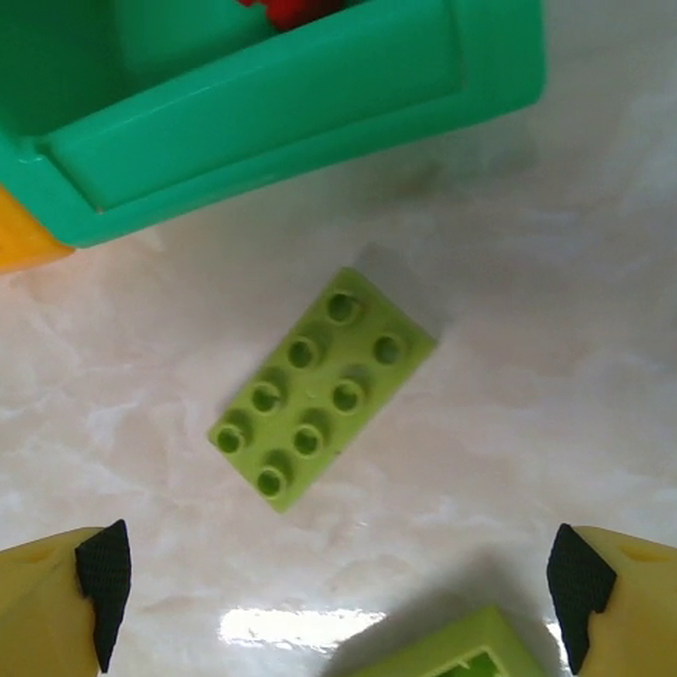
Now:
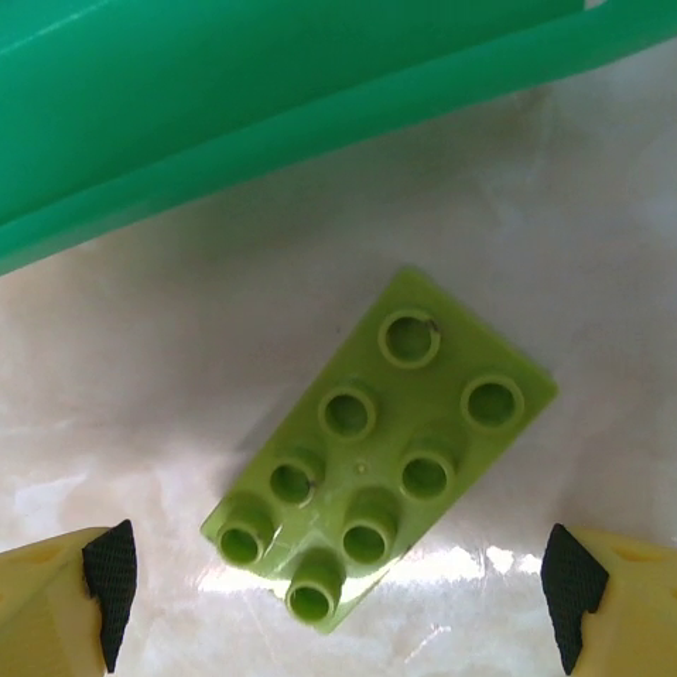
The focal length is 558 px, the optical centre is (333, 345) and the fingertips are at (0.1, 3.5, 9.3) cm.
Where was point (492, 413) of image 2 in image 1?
[387, 356]
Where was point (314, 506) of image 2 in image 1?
[277, 417]
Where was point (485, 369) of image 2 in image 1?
[384, 329]
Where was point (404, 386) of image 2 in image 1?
[337, 337]
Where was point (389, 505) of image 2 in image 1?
[324, 418]
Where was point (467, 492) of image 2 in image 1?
[375, 416]
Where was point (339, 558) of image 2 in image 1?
[291, 455]
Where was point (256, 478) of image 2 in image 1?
[244, 398]
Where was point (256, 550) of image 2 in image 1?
[238, 443]
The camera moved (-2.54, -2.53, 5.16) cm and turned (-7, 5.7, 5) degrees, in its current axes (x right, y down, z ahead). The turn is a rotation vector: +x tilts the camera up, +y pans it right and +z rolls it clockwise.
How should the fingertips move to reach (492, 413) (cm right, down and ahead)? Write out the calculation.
Match in image 1: (387, 356)
Lens distortion: small
Without the rotation = (387, 356) rotated by (7, -5.7, -5) degrees = (329, 285)
Disparity in x = 329 - 492 = -163 px
Pixels from centre = 329 - 333 = -4 px
Depth = (focal length * move right - pixels from centre * move ahead) / disparity = (558 * (-2.54) - (-4) * 5.16) / (-163) = (-1417.32 - (-20.64)) / (-163) = -1396.68 / (-163) = 8.6 cm
Right of the camera = (x - centre x) * depth / focal length = (492 - 333) * 8.6 / 558 = 2.5 cm
Down from the camera = (y - centre y) * depth / focal length = (413 - 345) * 8.6 / 558 = 1.0 cm
Offset = (right, down, depth) - fingertips = (2.5, 1.0, 8.6) - (0.1, 3.5, 9.3) = (2.4, -2.5, -0.7) cm
Between the fingers? no
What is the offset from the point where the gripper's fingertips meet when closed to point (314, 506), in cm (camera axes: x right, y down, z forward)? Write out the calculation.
Match in image 1: (277, 417)
Lens distortion: small
Without the rotation = (277, 417) rotated by (7, -5.7, -5) degrees = (225, 356)
Disparity in y = 356 - 506 = -150 px
Pixels from centre = 356 - 345 = 11 px
Depth = (focal length * move down - pixels from centre * move ahead) / disparity = (558 * (-2.53) - 11 * 5.16) / (-150) = (-1411.74 - 56.76) / (-150) = -1468.5 / (-150) = 9.8 cm
Right of the camera = (x - centre x) * depth / focal length = (314 - 333) * 9.8 / 558 = -0.3 cm
Down from the camera = (y - centre y) * depth / focal length = (506 - 345) * 9.8 / 558 = 2.8 cm
Offset = (right, down, depth) - fingertips = (-0.3, 2.8, 9.8) - (0.1, 3.5, 9.3) = (-0.4, -0.7, 0.5) cm
Between the fingers? maybe
